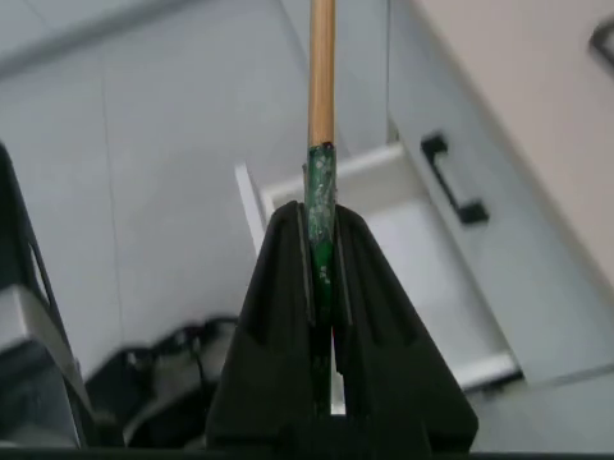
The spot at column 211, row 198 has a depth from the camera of one hundred twenty-six centimetres.
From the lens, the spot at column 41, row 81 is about one hundred sixty-four centimetres away.
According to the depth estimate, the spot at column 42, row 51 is one hundred sixty-five centimetres from the camera.
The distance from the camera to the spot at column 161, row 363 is eighty-three centimetres.
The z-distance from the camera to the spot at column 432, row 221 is seventy-one centimetres.
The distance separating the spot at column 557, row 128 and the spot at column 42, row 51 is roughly one hundred ninety-seven centimetres.
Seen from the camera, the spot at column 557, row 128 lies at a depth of twenty-nine centimetres.
